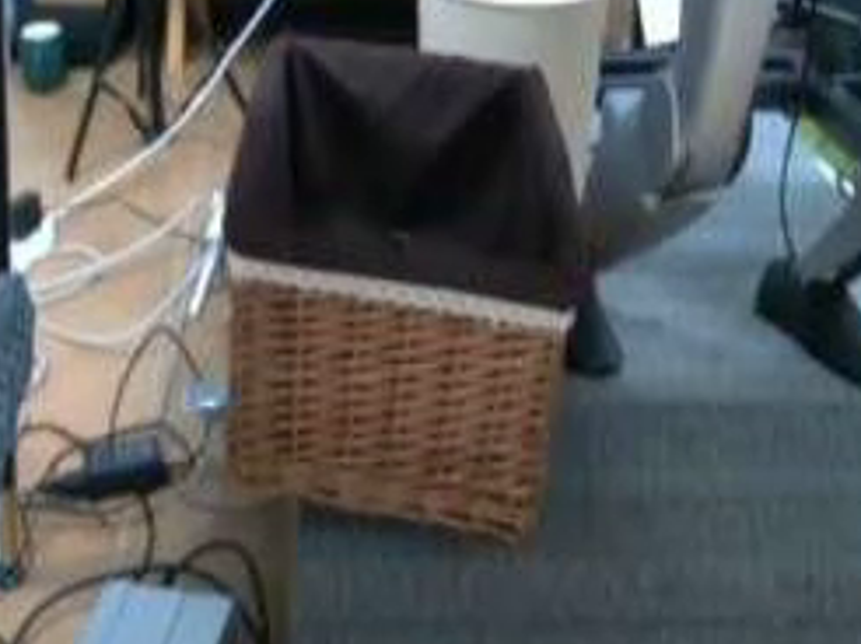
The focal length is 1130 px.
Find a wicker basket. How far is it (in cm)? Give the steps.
Position in the image: (390, 397)
Edges: (237, 372), (547, 427)
Size in the image = sqrt((547 - 237)^2 + (427 - 372)^2) = 315 px
True size ≈ 27.6 cm
Distance = focal length * true size / size in the image = 1130 * 27.6 / 315 = 99.0 cm
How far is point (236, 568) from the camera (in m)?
1.175
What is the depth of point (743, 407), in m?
1.205
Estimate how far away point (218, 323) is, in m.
1.553
